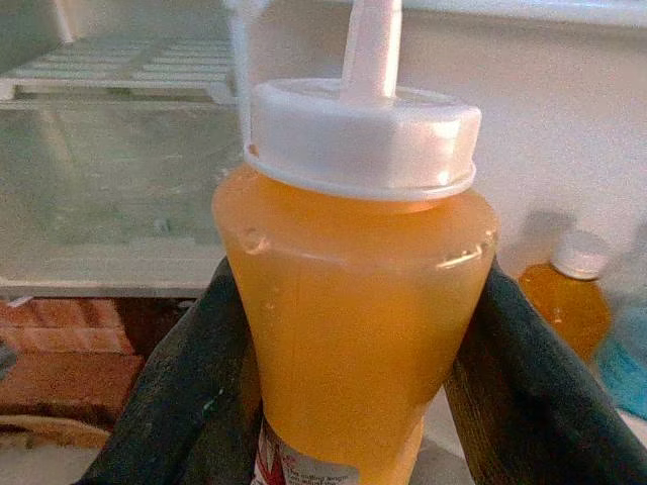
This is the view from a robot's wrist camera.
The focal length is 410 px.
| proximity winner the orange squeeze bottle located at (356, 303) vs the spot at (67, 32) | the orange squeeze bottle located at (356, 303) |
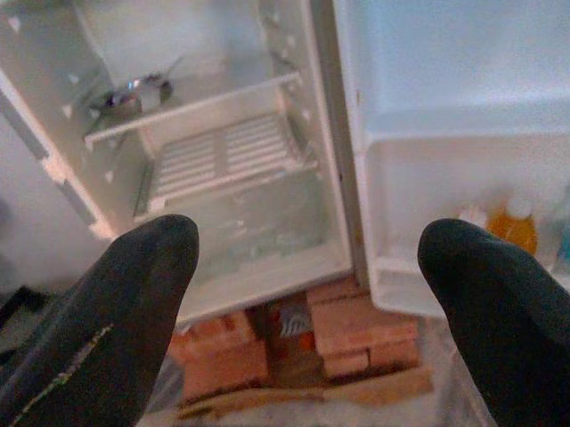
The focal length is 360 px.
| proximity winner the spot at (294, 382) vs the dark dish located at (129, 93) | the dark dish located at (129, 93) |
